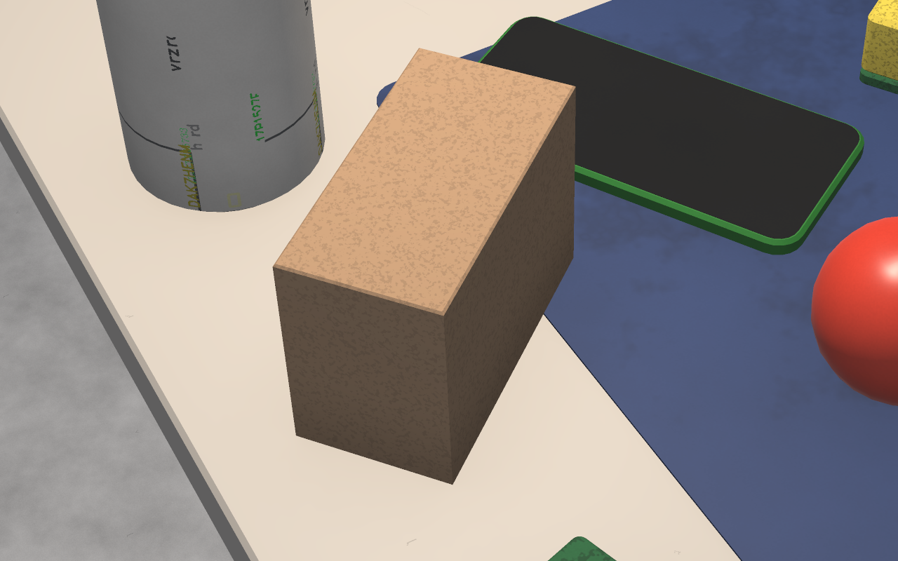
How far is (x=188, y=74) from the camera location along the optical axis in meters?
0.733

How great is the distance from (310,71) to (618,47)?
141 mm

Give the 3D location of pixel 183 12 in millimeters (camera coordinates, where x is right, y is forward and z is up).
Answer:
(-93, 713, 94)

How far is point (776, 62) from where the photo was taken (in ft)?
2.756

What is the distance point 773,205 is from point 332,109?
0.185 metres

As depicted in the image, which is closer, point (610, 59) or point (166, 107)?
point (166, 107)

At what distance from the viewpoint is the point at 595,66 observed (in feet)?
2.722

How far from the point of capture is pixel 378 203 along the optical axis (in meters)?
0.666

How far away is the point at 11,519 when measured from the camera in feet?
5.732

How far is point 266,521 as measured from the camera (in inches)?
26.98

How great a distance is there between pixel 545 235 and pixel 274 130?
0.382ft

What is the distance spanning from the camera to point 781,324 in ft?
2.422

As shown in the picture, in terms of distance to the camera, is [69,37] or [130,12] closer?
[130,12]

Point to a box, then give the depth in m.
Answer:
[429, 263], 0.646 m

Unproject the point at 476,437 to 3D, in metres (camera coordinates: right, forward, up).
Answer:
(0.009, 0.703, -0.054)

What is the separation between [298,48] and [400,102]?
69 mm

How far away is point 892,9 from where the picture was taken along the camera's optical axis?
2.646 ft

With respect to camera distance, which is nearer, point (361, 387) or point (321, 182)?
point (361, 387)
